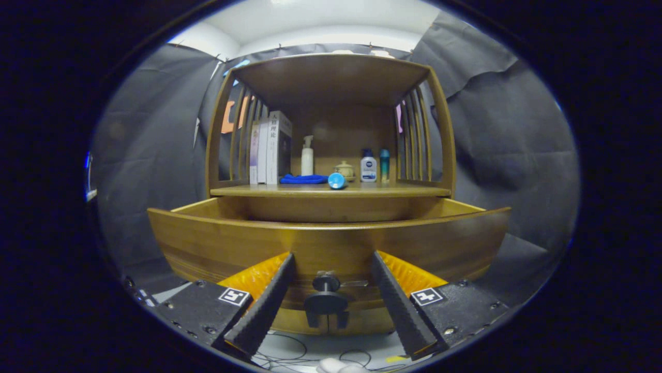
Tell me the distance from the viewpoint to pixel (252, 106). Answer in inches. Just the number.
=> 17.7
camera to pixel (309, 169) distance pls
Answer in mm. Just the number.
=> 594
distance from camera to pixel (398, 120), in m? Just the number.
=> 0.574
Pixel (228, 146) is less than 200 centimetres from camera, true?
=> yes
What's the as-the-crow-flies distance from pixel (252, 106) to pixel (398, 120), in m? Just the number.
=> 0.547
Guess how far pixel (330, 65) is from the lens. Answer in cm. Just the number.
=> 31.2
